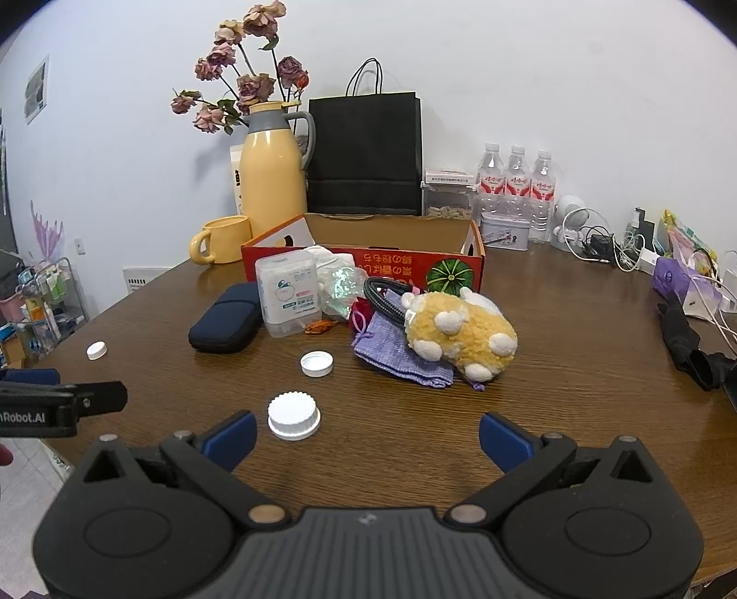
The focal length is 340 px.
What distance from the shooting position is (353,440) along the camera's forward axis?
24.6 centimetres

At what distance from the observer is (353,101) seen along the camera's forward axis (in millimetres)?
627

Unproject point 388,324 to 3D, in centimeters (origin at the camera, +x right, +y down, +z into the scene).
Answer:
(1.9, -0.8, 32.4)

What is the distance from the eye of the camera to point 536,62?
1.784ft

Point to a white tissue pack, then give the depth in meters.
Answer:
[288,295], 0.355 meters

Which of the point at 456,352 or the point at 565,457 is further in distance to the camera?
the point at 456,352

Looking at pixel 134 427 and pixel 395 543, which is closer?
pixel 395 543

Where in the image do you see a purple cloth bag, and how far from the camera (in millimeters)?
[401, 355], 307 millimeters

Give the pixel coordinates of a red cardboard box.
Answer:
(369, 264)

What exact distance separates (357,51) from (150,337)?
2.584ft

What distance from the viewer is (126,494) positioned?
51mm

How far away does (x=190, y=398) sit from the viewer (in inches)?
11.17

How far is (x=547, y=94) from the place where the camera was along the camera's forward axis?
579 millimetres

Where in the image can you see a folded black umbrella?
(691, 340)

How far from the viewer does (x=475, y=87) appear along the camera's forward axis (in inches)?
24.52

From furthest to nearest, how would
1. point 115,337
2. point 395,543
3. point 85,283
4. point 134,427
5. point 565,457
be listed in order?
point 85,283 → point 115,337 → point 134,427 → point 565,457 → point 395,543

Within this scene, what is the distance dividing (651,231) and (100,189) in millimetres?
1923

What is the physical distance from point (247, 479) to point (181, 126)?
3.653 ft

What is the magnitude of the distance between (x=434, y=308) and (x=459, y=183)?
1.508 feet

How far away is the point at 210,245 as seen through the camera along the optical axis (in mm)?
600

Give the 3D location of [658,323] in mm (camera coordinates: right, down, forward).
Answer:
(448, -14, 389)

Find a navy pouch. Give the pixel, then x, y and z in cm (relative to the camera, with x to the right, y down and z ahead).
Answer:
(225, 320), at (-15.9, -1.3, 35.8)

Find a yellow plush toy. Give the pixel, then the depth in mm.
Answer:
(461, 334), 272 mm
